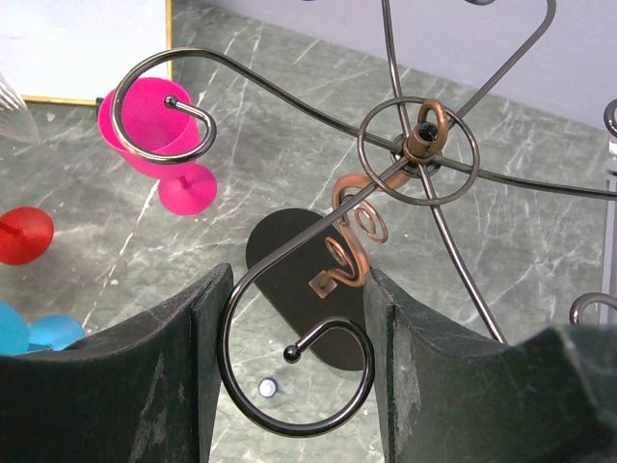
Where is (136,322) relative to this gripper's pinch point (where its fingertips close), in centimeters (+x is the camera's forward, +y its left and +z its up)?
(-6.1, 3.9, -0.5)

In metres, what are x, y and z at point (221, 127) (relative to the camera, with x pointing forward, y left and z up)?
(0.532, 0.133, 0.142)

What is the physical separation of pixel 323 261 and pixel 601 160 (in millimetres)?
452

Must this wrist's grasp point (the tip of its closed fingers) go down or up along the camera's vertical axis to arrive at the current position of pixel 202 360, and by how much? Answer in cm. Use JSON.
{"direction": "down", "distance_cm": 1.8}

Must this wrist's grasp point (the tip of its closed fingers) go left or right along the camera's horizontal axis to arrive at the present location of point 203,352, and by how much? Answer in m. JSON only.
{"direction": "left", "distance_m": 0.027}

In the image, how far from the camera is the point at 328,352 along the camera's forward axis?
17.09 inches

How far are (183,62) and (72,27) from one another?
141mm

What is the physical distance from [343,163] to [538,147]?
11.67 inches

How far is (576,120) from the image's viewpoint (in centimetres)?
57.7

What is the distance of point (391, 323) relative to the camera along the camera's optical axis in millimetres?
107

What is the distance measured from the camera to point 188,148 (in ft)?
1.19

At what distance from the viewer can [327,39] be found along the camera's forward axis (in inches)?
23.29

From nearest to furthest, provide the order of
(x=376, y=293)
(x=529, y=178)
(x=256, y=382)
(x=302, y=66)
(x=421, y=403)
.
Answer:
(x=421, y=403)
(x=376, y=293)
(x=256, y=382)
(x=529, y=178)
(x=302, y=66)

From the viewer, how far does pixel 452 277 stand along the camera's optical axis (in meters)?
0.49

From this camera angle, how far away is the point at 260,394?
1.395 feet

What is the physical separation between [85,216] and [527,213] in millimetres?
589

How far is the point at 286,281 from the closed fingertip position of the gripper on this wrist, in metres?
0.31

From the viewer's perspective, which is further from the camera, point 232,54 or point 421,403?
point 232,54

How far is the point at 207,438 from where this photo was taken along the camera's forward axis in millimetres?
109

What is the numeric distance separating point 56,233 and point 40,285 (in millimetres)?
64

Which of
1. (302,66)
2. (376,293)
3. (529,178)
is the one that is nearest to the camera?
(376,293)

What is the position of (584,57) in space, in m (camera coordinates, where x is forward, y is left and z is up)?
(0.483, -0.347, 0.221)

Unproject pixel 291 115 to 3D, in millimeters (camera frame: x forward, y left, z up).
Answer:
(547, 35, 164)

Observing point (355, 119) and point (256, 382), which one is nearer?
point (256, 382)

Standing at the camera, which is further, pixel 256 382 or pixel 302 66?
pixel 302 66

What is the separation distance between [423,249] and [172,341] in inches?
17.71

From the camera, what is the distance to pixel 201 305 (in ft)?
0.33
